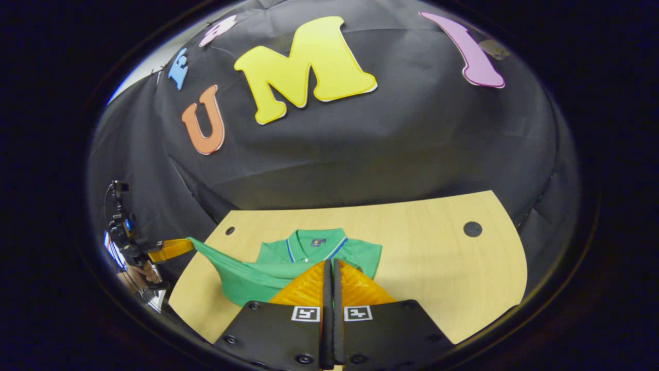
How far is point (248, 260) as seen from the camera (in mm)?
421

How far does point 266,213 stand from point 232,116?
1.437ft

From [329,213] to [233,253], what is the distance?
37.9cm

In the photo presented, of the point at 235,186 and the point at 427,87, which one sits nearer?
the point at 427,87

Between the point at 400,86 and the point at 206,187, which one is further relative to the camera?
the point at 206,187

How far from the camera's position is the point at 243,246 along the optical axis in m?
0.485

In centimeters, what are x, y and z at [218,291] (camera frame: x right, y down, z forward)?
(-34.2, 35.4, 31.7)

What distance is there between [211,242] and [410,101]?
0.881 metres

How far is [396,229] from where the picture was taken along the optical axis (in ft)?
1.274

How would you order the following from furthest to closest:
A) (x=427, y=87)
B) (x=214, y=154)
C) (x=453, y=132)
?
(x=214, y=154)
(x=453, y=132)
(x=427, y=87)

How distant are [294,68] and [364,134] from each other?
0.266 m

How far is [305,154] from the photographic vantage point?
442 millimetres

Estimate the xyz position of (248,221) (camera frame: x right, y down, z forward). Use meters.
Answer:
(-0.335, 0.149, 0.610)

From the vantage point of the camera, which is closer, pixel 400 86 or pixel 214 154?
pixel 400 86

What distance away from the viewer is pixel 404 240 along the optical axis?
0.351m

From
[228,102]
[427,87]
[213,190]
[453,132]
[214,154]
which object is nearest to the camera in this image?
[427,87]

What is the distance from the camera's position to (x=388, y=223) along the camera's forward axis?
0.413m

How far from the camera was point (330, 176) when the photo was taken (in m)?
0.471

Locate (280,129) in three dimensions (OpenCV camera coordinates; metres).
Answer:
(-0.134, -0.190, 0.412)

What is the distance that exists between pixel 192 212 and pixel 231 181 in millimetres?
421

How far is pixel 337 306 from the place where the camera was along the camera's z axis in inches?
2.74

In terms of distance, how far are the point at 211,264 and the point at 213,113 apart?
62.6 centimetres

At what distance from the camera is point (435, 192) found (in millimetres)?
419
